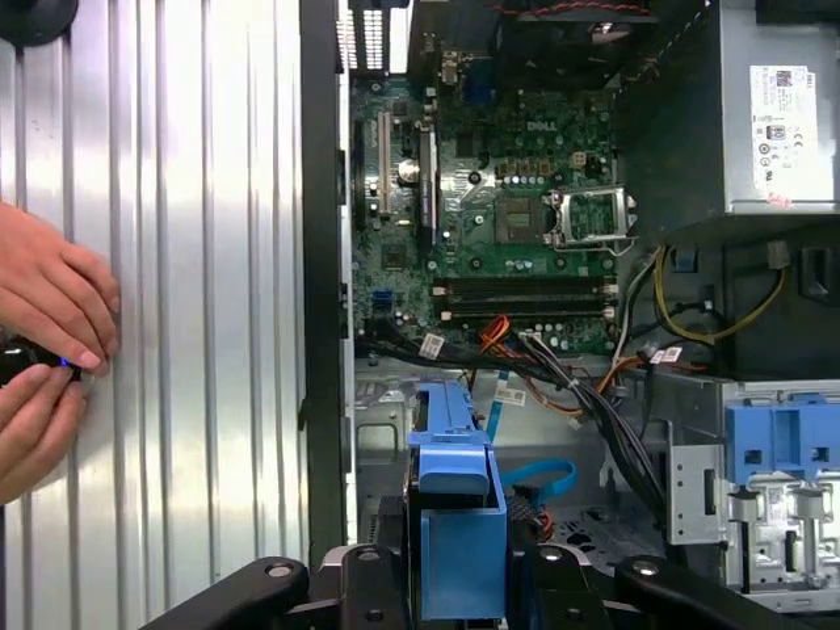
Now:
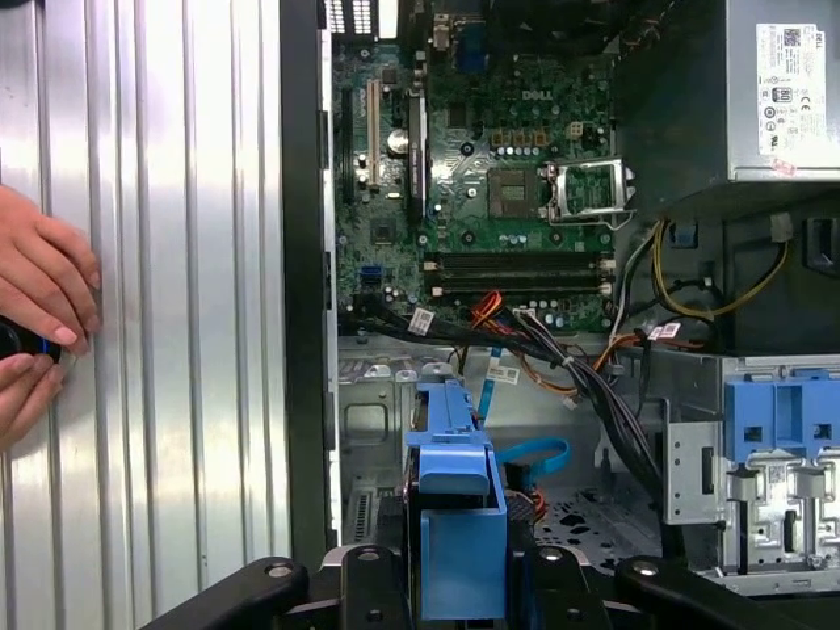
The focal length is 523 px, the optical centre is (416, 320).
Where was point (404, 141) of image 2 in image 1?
[414, 170]
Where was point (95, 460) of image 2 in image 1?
[112, 474]
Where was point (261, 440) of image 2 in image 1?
[274, 456]
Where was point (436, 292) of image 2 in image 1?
[445, 316]
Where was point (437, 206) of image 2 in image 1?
[446, 233]
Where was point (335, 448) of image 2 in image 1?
[351, 470]
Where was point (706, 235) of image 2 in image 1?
[706, 260]
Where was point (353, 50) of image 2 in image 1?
[365, 84]
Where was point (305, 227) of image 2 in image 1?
[324, 260]
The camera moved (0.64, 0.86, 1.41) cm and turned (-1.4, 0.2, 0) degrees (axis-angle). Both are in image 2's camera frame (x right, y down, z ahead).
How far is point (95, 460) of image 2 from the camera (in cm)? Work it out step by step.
Match in image 1: (112, 474)
Lens distortion: small
Without the rotation = (112, 474) rotated by (1.4, -0.2, 0) degrees = (112, 461)
Parallax in x = 112 - 95 = 17 px
Pixels from centre = 112 - 416 = -304 px
Depth = (focal length · move right - pixels from centre · move ahead) / parallax = (523 · 0.64 - (-304) · 1.41) / 17 = (334.72 - (-428.64)) / 17 = 763.36 / 17 = 44.9 cm
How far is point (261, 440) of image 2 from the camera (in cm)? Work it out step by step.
Match in image 1: (274, 456)
Lens distortion: small
Without the rotation = (274, 456) rotated by (1.4, -0.2, 0) degrees = (273, 443)
Parallax in x = 273 - 261 = 12 px
Pixels from centre = 273 - 416 = -143 px
Depth = (focal length · move right - pixels from centre · move ahead) / parallax = (523 · 0.64 - (-143) · 1.41) / 12 = (334.72 - (-201.63)) / 12 = 536.35 / 12 = 44.7 cm
